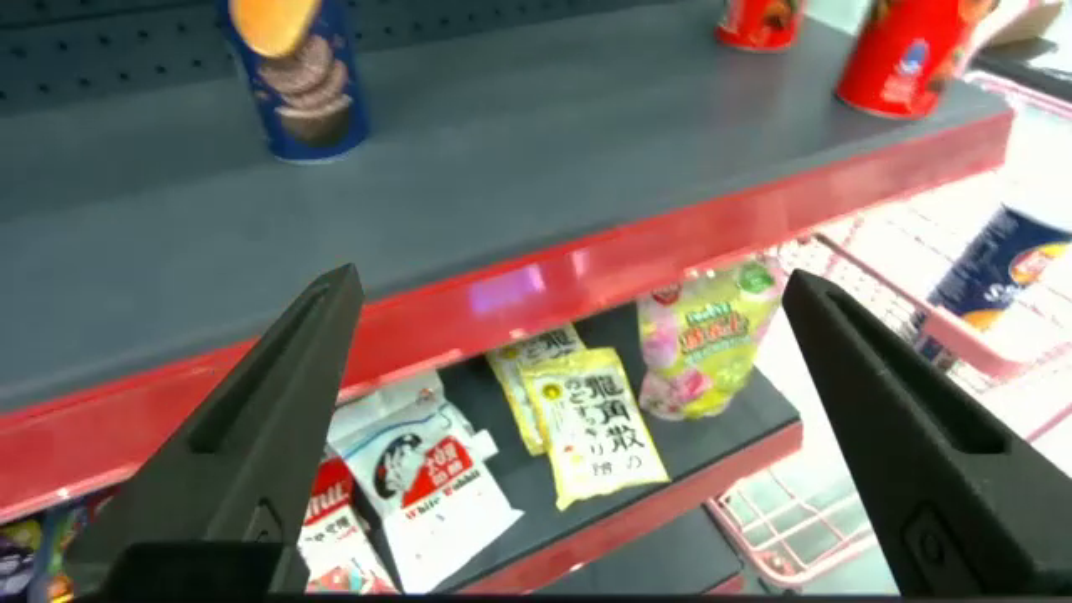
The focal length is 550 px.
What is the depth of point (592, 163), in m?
0.329
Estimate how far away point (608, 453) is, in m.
0.631
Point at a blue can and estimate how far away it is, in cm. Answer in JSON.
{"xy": [295, 61], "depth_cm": 29.2}
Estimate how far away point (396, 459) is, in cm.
59.4
